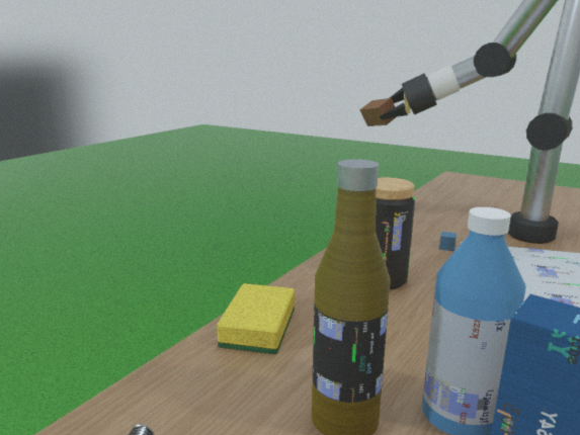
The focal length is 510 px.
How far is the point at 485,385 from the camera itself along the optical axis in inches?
16.36

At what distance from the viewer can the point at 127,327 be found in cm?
183.5

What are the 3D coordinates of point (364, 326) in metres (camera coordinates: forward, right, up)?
(0.393, 0.057, -0.084)

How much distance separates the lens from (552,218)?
883 millimetres

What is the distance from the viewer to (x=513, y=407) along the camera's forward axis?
0.295 meters

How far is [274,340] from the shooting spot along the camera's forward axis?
54.1 centimetres

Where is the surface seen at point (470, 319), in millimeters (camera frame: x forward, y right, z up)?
(400, 140, -79)

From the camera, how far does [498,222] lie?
391 millimetres

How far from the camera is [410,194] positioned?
26.04 inches

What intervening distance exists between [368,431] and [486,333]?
0.129m

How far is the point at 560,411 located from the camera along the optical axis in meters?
0.279

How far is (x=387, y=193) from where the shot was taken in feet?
2.138

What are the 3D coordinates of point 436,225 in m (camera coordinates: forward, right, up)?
(0.950, 0.270, -0.014)
